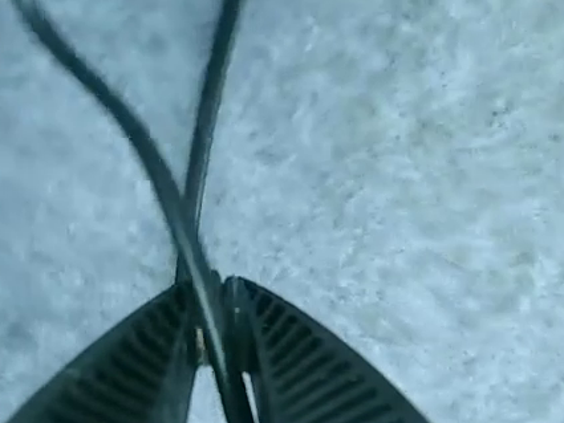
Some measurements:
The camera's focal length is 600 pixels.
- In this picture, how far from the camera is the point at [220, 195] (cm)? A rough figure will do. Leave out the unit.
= 18
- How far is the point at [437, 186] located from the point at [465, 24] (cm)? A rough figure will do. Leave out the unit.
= 5
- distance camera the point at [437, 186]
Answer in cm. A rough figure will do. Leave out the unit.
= 19
